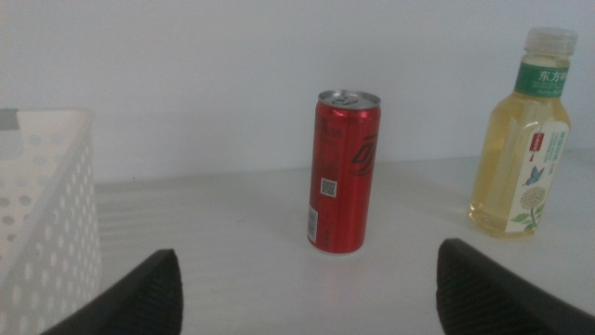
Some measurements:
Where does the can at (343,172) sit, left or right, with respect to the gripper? Looks like right.
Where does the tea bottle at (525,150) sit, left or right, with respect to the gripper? Looks like right.
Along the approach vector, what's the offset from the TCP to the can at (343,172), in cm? Still 23.0 centimetres.
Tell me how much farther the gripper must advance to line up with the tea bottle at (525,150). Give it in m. 0.273 metres forward.
